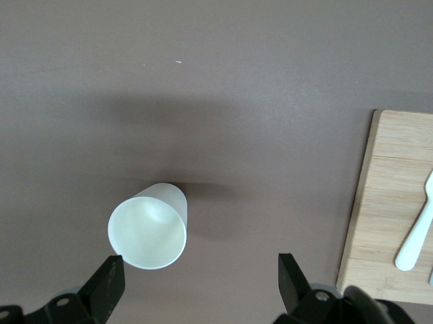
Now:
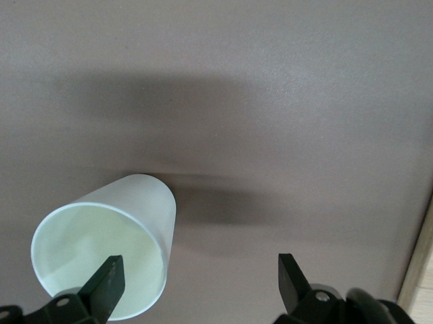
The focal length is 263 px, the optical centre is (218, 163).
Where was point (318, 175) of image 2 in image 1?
[280, 184]
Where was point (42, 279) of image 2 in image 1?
[112, 243]
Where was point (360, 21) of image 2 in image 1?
[301, 89]
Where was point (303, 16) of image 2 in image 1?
[267, 86]
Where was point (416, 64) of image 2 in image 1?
[337, 114]
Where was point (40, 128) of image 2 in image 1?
[98, 153]
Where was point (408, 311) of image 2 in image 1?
[344, 276]
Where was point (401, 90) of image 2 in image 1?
[329, 129]
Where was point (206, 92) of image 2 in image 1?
[207, 130]
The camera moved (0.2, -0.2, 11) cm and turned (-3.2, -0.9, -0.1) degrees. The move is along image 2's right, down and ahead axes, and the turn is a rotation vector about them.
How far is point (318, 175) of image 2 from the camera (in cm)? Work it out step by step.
Match in image 1: (280, 184)
Lens distortion: small
Corrected for the turn = (280, 184) rotated by (3.2, 0.9, 0.1) degrees = (284, 169)
Shift in x = 284 - 318 = -34 px
Pixels from centre = 284 - 218 = 66 px
Depth = (focal length * move right - pixels from centre * move ahead) / shift = (263 * 0.2 - 66 * 11) / (-34) = (52.6 - 726) / (-34) = -673.4 / (-34) = 19.8 cm
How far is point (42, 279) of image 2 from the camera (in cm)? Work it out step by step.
Match in image 1: (112, 243)
Lens distortion: small
Corrected for the turn = (112, 243) rotated by (3.2, 0.9, 0.1) degrees = (118, 227)
Shift in x = 118 - 42 = 76 px
Pixels from centre = 118 - 218 = -100 px
Depth = (focal length * move right - pixels from centre * move ahead) / shift = (263 * 0.2 - (-100) * 11) / 76 = (52.6 - (-1100)) / 76 = 1152.6 / 76 = 15.2 cm
